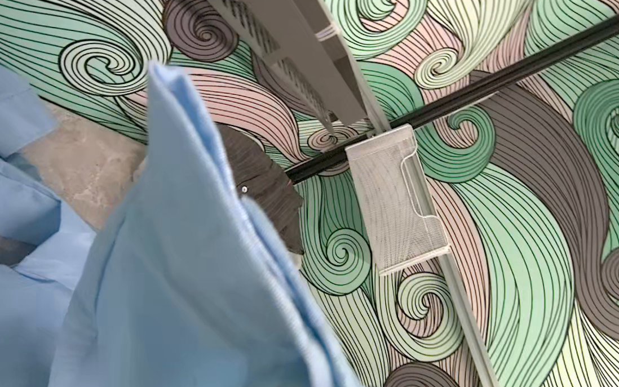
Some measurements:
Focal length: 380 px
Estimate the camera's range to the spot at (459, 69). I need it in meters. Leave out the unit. 0.763
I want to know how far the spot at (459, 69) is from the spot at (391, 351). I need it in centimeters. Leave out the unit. 57.6
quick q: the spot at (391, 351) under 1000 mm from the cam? Yes.
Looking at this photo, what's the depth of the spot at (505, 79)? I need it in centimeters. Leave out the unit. 79.7
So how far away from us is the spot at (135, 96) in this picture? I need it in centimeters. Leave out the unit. 64.0
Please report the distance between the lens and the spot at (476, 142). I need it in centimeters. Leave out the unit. 81.1
